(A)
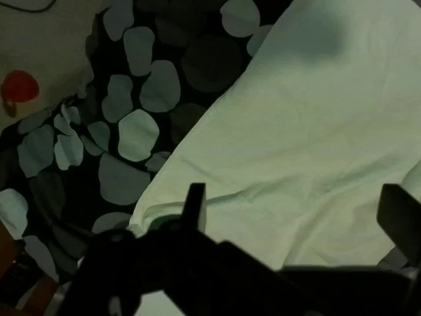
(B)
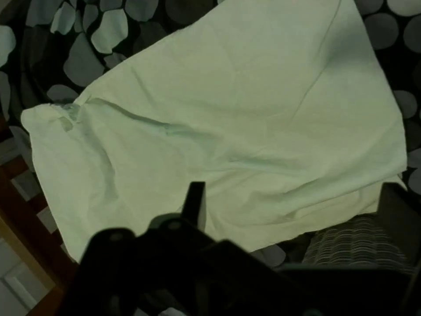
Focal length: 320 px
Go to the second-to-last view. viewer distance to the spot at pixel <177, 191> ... 50 centimeters
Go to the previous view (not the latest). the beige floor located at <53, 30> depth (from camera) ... 116 centimeters
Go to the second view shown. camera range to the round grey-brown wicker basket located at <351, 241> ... 43 centimeters
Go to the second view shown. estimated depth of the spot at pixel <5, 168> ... 76 centimeters
